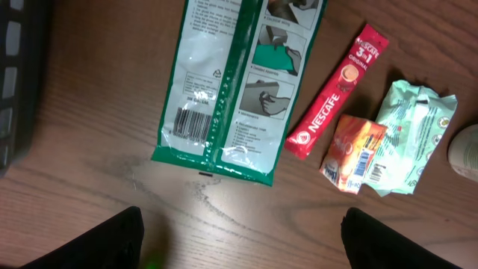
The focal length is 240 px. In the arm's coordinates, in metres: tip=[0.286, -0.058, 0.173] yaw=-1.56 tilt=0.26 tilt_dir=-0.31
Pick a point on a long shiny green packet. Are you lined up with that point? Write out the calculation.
Long shiny green packet: at (232, 82)
Going straight down, the gripper lands at: (227, 133)
Gap right in the image ≈ 0.006 m
Gap up in the image ≈ 0.053 m
Image right, in the arm's axes = (cos(yaw), sin(yaw)) = (cos(-1.56), sin(-1.56)) = (0.011, -1.000)
Image up, in the arm's axes = (-sin(yaw), cos(yaw)) = (1.000, 0.011)
Move = gap right × image right + gap up × image up = 0.006 × (0.011, -1.000) + 0.053 × (1.000, 0.011) = (0.053, -0.005) m
Goal = tip + move = (0.286, -0.058) + (0.053, -0.005) = (0.339, -0.063) m
Distance to move = √(0.053² + (-0.005)²) = 0.053 m
Lined up (within 0.02 m)? 0.053 ≥ 0.02, so no
